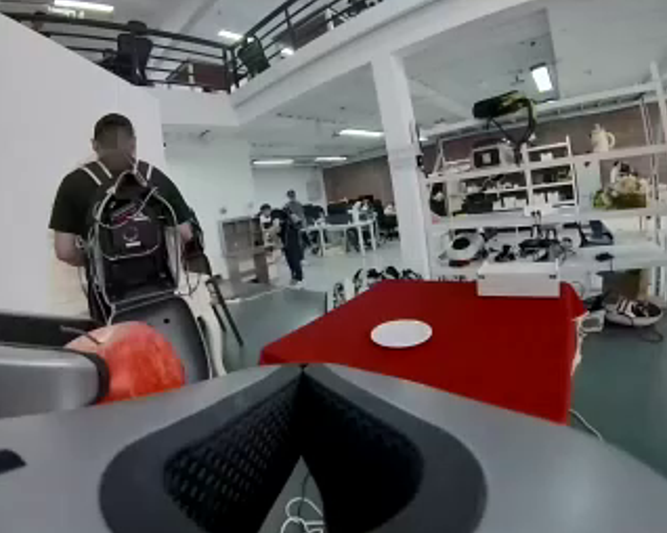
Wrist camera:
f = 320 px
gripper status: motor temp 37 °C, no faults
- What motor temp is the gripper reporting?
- 37 °C
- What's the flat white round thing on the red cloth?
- It's a plate.
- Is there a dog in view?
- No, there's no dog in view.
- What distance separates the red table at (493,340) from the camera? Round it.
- 0.7 m.
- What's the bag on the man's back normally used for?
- carrying belongings
